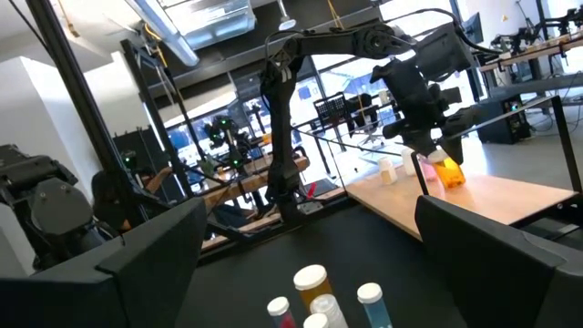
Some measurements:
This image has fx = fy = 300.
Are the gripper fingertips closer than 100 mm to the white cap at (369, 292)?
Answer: no
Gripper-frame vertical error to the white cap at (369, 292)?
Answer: down by 186 mm
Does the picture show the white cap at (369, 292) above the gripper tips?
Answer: no
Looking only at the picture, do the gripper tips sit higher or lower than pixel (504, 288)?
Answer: higher
